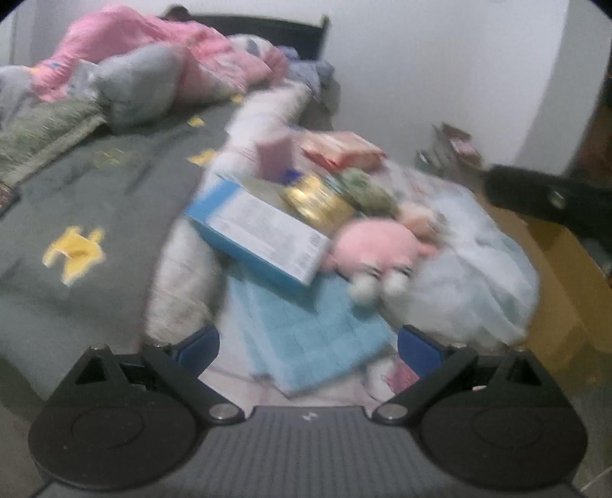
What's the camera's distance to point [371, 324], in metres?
0.267 m

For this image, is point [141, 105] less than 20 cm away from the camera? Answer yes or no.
no

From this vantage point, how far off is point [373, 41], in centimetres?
148.6 cm

